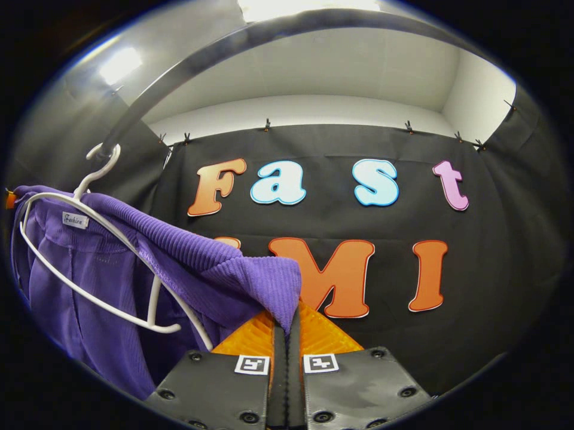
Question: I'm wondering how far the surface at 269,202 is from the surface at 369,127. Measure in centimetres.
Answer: Looks like 69.1 cm.

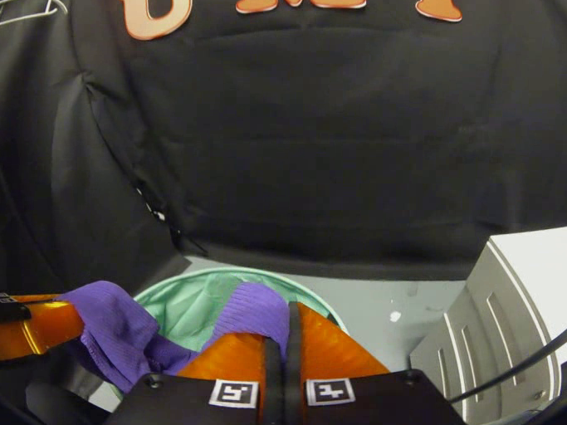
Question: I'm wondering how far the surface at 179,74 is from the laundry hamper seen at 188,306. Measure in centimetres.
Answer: Looks like 76.6 cm.

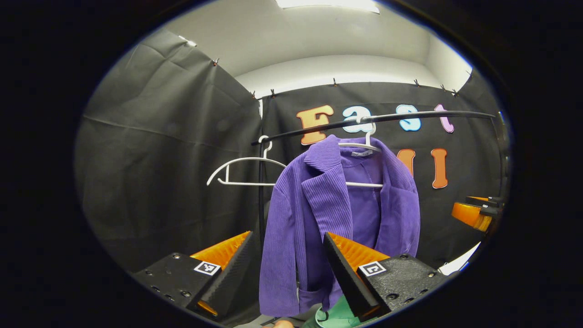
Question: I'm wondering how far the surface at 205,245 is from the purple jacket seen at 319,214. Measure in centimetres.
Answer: Looks like 54.4 cm.

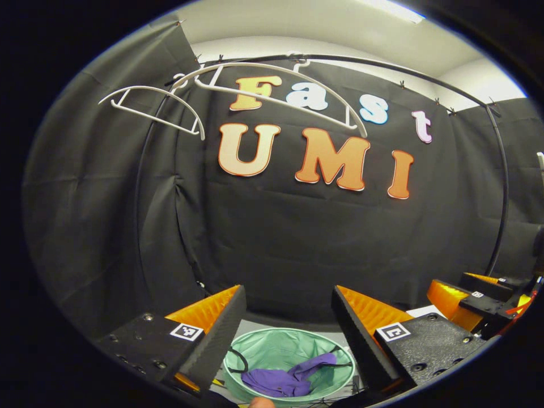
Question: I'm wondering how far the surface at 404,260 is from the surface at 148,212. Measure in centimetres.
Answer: Looks like 131.3 cm.

